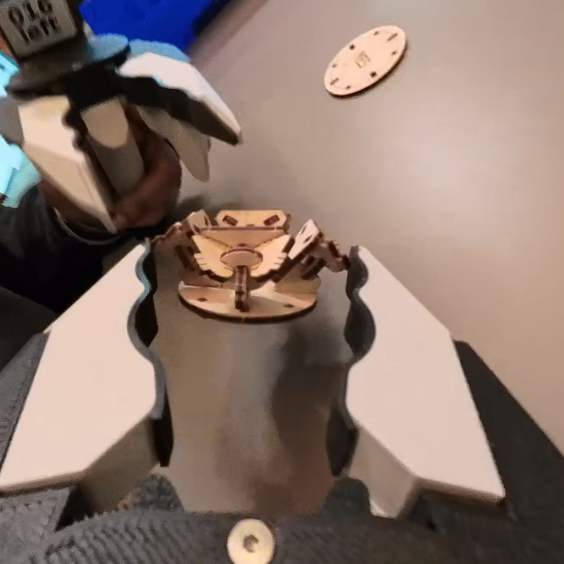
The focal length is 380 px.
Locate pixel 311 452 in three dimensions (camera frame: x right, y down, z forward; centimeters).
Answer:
(1.1, 6.9, 15.9)

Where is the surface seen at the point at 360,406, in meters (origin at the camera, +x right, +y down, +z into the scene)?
(0.014, 0.024, 0.075)

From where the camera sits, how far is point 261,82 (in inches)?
12.36

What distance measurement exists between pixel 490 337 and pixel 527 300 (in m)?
0.018

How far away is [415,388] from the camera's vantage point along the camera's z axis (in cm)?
7.9

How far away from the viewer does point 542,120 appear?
0.550 ft

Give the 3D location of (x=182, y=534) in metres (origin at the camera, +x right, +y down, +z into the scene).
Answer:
(-0.013, 0.033, 0.050)

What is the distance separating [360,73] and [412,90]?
4.3 cm

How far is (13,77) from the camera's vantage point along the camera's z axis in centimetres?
20.5

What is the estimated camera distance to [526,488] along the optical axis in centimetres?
6.4

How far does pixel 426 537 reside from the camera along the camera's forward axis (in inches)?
2.08

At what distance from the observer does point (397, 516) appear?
0.070m

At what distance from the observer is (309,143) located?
0.245 meters

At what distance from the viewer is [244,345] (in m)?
0.203
